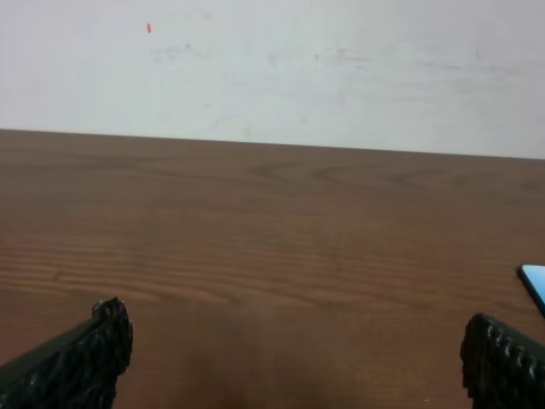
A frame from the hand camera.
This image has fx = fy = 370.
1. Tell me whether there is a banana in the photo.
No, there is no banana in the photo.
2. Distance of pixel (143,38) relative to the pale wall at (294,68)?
About 23.4 cm apart.
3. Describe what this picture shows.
The picture shows a mostly empty brown wooden surface in front of a marked white wall, with two black textured gripper fingers at the bottom corners and part of a light blue object with a dark edge at the right.
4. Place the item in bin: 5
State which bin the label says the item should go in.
The item should go in bin 5.
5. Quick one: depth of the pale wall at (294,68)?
Depth: 56.5 cm.
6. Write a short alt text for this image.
A mostly bare brown wood-grain surface against a scuffed white wall, with black gripper fingers at the lower corners.
